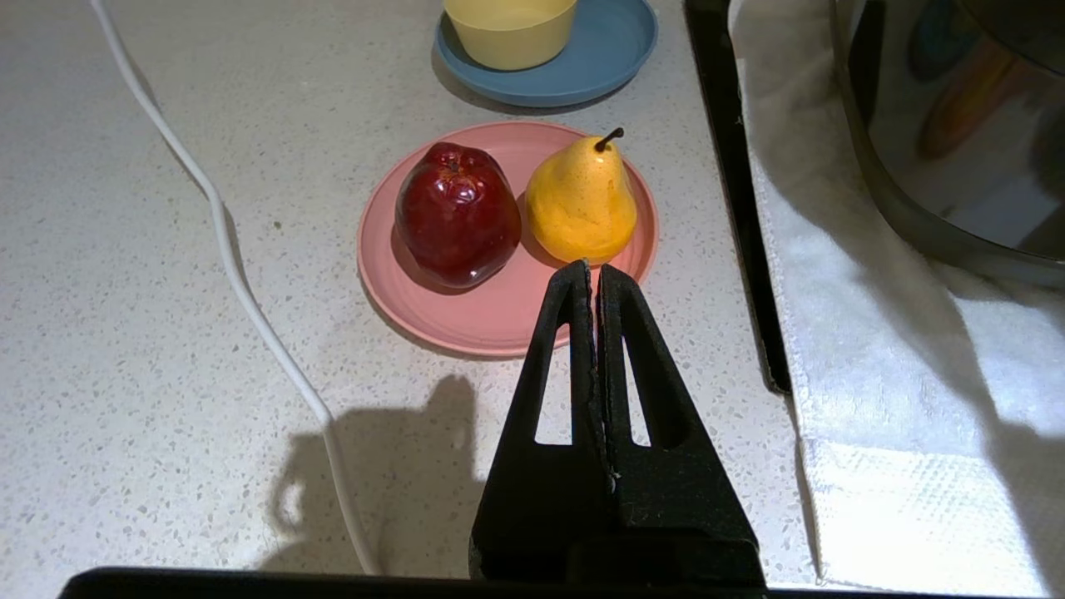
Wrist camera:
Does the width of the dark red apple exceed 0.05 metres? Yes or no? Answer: yes
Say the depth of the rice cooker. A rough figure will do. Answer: 0.28 metres
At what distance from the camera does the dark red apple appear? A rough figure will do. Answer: 0.28 metres
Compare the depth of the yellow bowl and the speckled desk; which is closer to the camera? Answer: the speckled desk
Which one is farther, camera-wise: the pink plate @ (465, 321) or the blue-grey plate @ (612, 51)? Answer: the blue-grey plate
